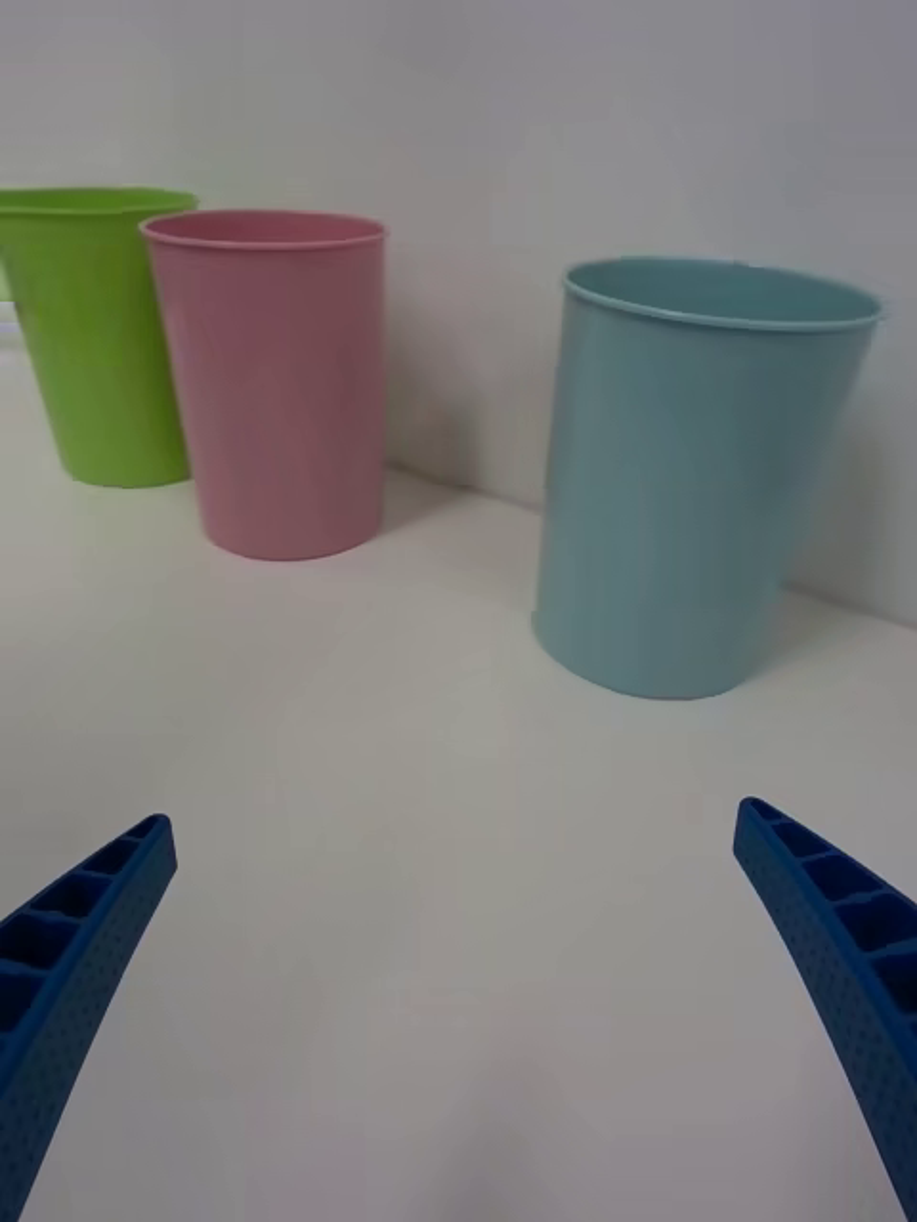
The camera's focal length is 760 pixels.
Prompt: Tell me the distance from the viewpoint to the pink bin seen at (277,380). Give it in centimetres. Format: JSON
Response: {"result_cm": 49.4}

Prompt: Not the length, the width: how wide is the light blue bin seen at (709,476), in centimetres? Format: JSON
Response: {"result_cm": 14.3}

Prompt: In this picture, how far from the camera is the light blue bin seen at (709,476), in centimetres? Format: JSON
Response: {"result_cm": 36.6}

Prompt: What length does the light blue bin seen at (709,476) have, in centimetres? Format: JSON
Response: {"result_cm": 26.5}

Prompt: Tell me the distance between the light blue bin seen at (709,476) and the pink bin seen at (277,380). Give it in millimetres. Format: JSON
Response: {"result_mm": 286}

